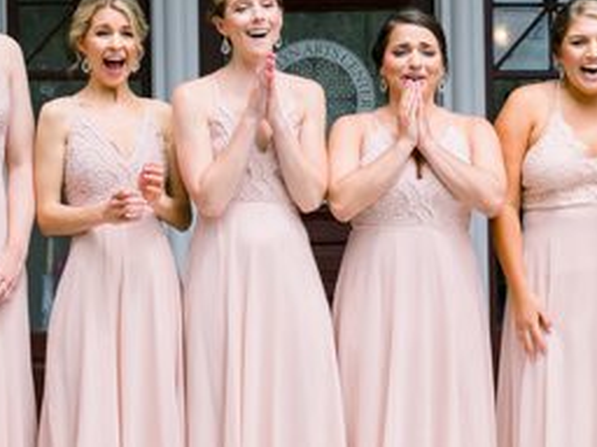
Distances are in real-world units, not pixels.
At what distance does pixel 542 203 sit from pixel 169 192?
3.73 feet

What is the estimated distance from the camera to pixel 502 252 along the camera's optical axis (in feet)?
21.0

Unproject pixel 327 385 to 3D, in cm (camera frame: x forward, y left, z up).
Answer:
(623, -9, -48)

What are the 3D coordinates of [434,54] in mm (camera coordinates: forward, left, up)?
(6326, -411, 509)

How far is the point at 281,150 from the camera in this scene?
6.12 meters

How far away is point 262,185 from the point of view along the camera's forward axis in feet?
20.4

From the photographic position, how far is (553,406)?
20.8ft

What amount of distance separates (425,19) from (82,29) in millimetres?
1022

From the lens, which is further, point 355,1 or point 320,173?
point 355,1

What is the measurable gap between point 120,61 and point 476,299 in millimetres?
1292

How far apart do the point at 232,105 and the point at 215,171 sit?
0.24m

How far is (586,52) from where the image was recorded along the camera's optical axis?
6.33 meters

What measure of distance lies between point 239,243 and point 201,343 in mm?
317

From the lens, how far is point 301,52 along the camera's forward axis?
9.55 meters

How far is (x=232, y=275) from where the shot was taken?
6.22 metres

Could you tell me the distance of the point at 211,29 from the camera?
31.2 ft

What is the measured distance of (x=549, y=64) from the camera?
9.59 m

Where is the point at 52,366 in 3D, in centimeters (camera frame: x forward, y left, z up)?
(618, 72, -42)

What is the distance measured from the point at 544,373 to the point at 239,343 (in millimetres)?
947

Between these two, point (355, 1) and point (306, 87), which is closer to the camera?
point (306, 87)
